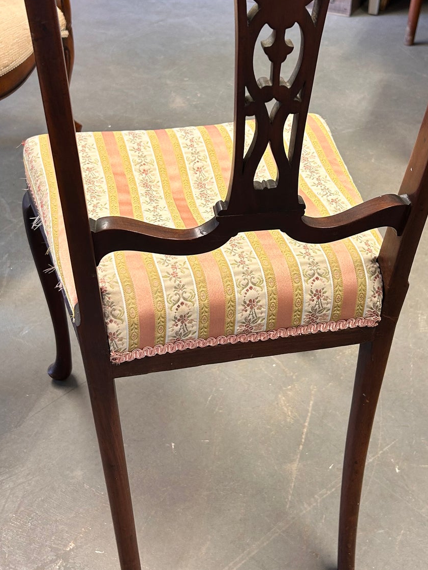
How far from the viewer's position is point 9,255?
1.71 m

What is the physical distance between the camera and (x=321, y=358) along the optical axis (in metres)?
1.48

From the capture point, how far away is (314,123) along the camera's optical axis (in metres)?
1.11

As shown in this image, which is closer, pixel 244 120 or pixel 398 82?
pixel 244 120

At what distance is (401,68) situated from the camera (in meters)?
2.56

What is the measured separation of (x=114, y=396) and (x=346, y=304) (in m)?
0.30

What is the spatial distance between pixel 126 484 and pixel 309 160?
51cm

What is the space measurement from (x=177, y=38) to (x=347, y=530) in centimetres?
220

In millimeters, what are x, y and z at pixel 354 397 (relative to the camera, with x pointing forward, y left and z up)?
(985, -192, -152)

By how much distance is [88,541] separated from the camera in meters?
1.17

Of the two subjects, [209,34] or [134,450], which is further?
[209,34]

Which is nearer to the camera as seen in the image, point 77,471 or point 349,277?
point 349,277

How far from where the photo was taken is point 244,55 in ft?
2.03

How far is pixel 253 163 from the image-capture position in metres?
0.70

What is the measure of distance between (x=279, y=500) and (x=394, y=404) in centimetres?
31

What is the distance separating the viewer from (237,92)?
0.65m

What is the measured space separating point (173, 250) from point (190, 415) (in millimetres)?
661

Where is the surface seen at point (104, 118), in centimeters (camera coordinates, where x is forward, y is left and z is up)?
(222, 35, 53)

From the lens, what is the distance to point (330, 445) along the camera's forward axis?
1.31m

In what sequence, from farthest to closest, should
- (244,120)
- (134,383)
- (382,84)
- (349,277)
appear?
1. (382,84)
2. (134,383)
3. (349,277)
4. (244,120)

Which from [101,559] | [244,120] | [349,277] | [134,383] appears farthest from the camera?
[134,383]

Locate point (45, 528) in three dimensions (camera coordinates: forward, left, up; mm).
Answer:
(1181, 265, -381)

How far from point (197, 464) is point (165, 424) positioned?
0.11m
